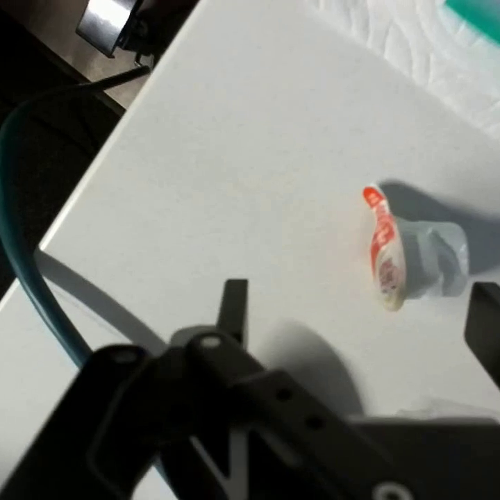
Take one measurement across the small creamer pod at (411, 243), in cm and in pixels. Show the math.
True size ≈ 3.4 cm
Edges: (370, 248), (467, 238)
Apparent size = √((467 - 370)² + (248 - 238)²) = 98 px
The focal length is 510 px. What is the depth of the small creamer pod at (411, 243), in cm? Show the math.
Depth = focal length × true size / apparent size = 510 × 3.4 / 98 = 17.7 cm
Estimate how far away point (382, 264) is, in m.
0.183
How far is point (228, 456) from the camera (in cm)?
10.4
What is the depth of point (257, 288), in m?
0.210
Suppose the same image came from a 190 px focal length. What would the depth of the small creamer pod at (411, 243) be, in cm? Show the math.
Depth = focal length × true size / apparent size = 190 × 3.4 / 98 = 6.6 cm
